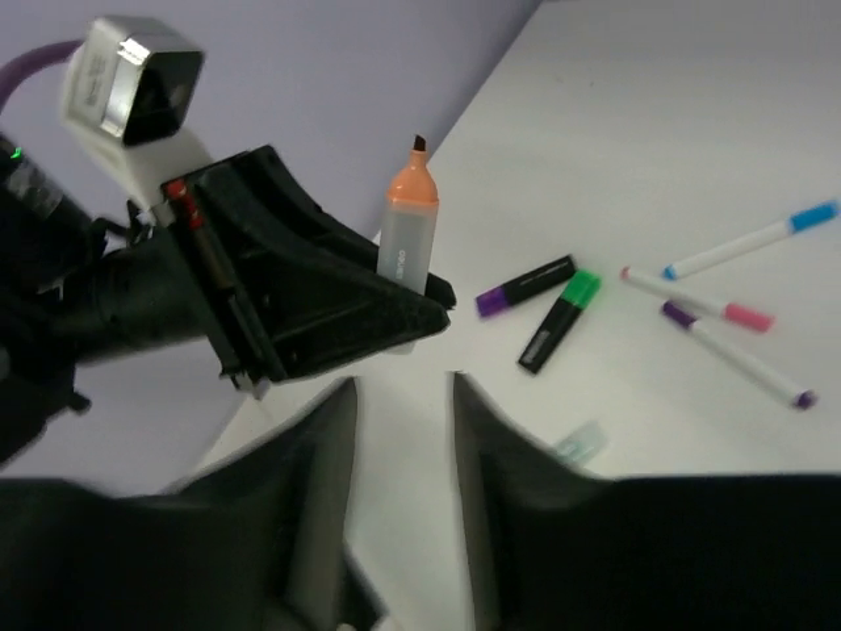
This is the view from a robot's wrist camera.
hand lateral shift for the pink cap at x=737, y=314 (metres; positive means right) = 0.234
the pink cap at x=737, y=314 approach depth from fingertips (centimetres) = 16.1
